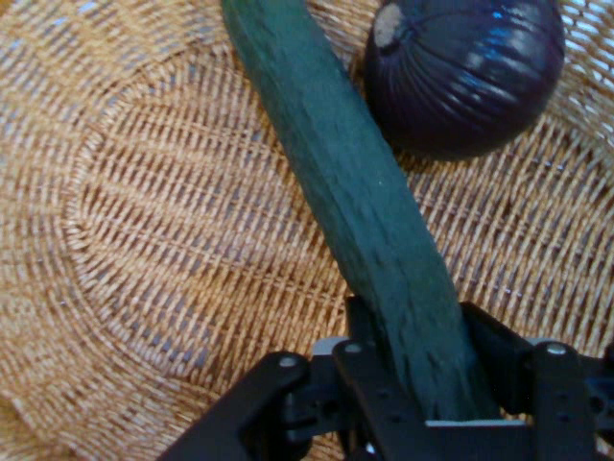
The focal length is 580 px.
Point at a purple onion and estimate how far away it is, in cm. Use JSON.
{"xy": [470, 71], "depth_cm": 21.0}
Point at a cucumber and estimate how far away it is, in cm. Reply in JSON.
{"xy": [355, 193], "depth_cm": 18.2}
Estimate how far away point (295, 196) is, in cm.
26.8
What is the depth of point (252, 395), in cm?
12.1
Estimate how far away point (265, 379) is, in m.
0.13
